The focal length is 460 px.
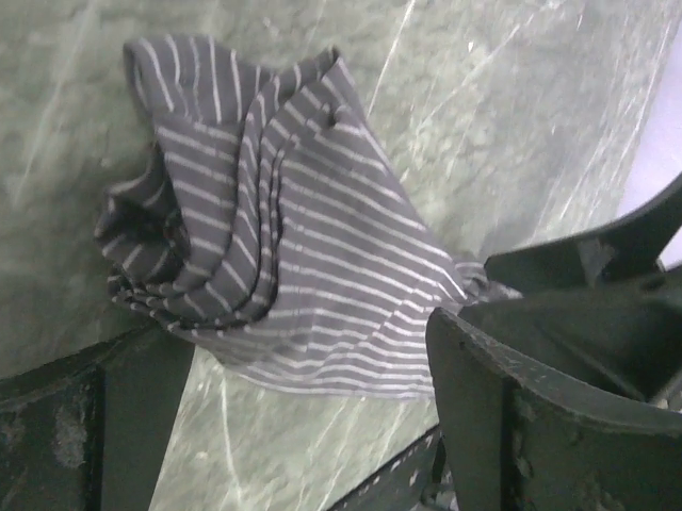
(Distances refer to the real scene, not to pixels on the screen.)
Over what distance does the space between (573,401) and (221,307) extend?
0.280 ft

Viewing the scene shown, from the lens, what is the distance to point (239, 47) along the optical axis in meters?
0.133

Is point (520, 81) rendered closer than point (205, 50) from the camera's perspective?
No

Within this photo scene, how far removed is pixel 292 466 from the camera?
8.81 inches

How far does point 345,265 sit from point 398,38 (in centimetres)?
9.4

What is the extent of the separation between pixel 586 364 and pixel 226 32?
0.183 meters

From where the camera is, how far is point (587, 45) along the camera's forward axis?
1.041 ft

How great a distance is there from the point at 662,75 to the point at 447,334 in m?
0.511

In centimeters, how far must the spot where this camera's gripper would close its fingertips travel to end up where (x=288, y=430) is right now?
9.0

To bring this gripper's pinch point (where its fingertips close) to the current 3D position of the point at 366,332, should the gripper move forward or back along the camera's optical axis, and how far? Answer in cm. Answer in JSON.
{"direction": "forward", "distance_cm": 2.4}

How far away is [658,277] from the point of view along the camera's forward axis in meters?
0.179

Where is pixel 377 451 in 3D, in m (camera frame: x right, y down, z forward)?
(0.023, 0.123, 0.287)

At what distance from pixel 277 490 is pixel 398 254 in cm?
13.7

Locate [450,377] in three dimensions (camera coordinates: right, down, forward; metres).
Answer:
(0.028, 0.031, 0.117)

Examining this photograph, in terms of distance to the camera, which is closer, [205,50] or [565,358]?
[205,50]

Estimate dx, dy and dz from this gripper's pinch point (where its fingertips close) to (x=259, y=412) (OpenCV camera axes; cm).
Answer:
(-2.3, 4.8, 4.4)

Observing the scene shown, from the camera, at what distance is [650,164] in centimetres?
54.1

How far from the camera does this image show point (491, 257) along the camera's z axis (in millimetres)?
290

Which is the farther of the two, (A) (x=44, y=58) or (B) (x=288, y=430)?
(B) (x=288, y=430)

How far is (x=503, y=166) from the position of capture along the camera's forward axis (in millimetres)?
283

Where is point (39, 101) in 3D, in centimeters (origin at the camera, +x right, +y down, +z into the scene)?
(-6.9, -3.5, 10.2)

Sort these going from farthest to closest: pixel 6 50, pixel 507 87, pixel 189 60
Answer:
pixel 507 87 → pixel 189 60 → pixel 6 50

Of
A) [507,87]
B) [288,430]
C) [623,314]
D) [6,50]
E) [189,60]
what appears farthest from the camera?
[507,87]

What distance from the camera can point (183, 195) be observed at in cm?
11.2

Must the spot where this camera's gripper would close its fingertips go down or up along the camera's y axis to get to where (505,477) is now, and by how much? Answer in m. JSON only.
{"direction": "down", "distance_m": 0.021}

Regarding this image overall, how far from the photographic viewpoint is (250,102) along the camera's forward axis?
0.127 m

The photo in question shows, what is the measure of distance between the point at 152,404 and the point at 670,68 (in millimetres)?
599
